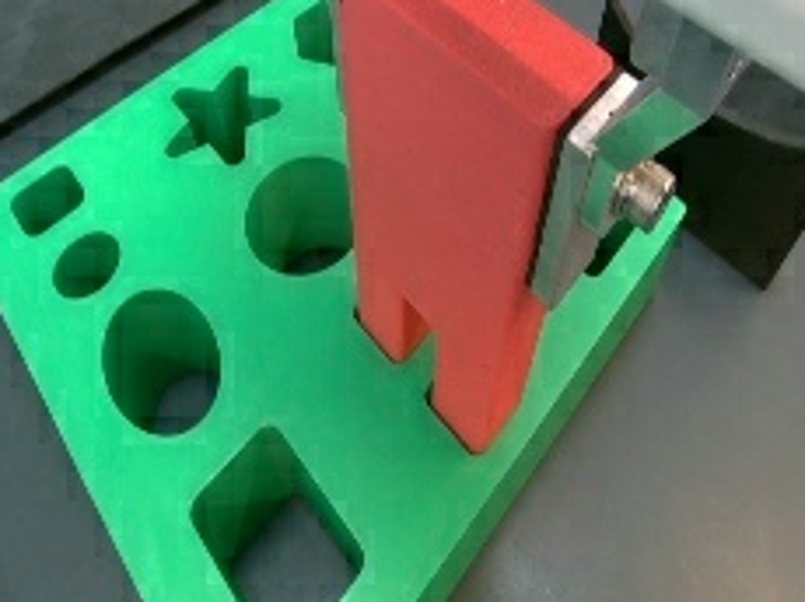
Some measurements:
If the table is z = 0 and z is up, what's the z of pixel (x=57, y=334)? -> Its height is 49 millimeters.
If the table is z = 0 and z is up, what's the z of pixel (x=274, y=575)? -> Its height is 0 millimeters.
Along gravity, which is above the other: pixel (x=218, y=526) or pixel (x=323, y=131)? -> It's pixel (x=323, y=131).
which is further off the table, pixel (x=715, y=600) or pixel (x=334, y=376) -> It's pixel (x=334, y=376).
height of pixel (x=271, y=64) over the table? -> It's 53 millimeters up.
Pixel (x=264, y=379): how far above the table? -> It's 49 millimeters up.
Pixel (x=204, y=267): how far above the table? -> It's 50 millimeters up.
